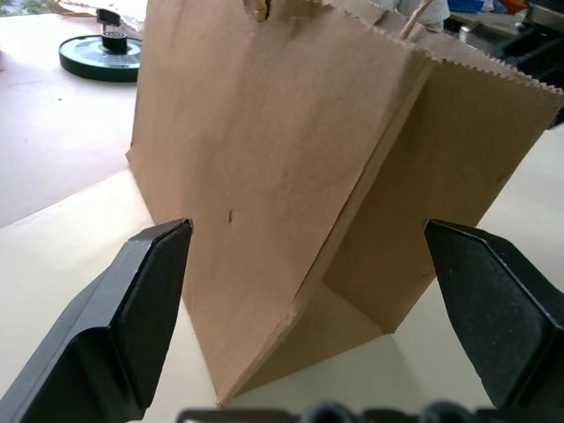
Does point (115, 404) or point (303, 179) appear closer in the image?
point (115, 404)

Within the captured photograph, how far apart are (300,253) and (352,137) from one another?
0.036 metres

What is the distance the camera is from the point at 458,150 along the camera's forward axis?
0.347 feet

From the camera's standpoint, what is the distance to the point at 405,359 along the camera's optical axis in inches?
7.42

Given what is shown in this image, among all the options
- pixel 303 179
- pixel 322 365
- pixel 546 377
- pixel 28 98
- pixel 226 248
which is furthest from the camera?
pixel 28 98

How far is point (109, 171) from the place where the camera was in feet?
0.827

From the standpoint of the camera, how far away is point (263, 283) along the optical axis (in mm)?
115

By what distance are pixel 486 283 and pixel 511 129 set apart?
0.199 feet

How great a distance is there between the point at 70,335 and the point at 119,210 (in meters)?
0.184

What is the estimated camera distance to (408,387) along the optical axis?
0.177 m

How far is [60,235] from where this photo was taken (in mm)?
202

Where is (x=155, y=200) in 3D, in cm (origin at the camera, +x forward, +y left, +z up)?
(21.4, 7.6, 1.1)

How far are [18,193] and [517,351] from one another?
267 millimetres

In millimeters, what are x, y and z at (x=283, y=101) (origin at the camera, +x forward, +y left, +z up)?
(102, -1, 34)

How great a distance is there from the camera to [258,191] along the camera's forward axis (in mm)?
114

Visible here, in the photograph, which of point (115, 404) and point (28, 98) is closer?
point (115, 404)

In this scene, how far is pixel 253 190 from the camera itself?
0.382 ft

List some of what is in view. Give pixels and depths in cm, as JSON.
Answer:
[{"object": "bag", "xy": [291, 159], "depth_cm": 10.0}]
